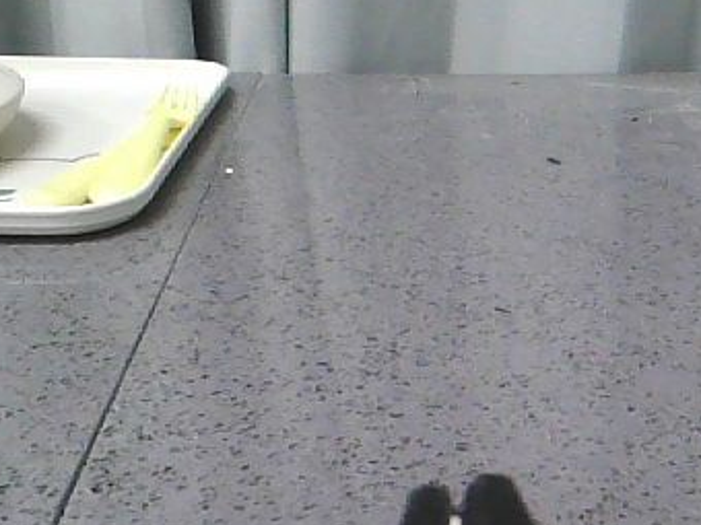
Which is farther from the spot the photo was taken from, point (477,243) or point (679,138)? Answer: Point (679,138).
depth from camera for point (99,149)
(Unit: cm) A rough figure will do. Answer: 53 cm.
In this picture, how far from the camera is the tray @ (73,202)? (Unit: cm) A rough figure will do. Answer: 45 cm.
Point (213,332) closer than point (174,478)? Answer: Nope.
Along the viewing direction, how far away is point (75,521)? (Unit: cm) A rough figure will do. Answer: 26 cm.
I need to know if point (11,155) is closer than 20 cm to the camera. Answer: Nope.
